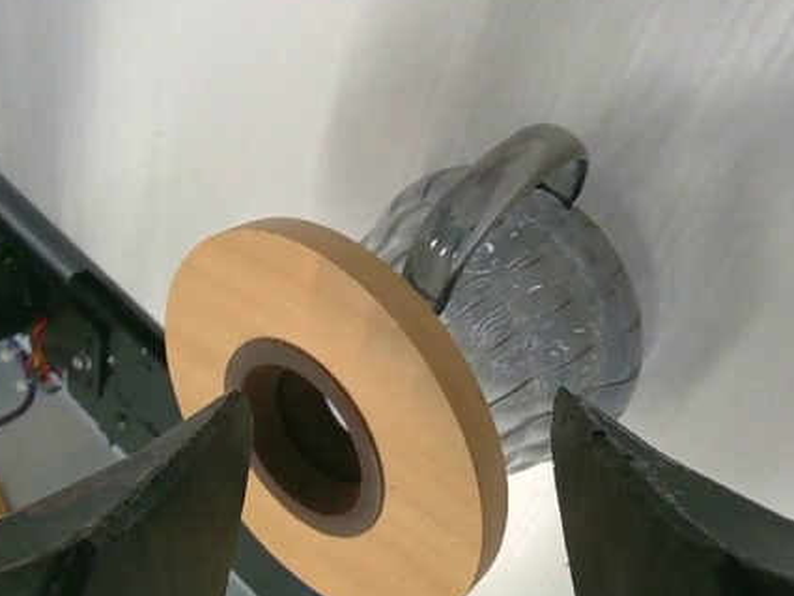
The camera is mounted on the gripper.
Relative to the end effector, the handle falls on the right.
Measured left/right from the fingertips, the round wooden collar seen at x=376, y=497 sits 0.8 centimeters to the left.
The axial distance from the jaws to the handle is 6.4 centimeters.
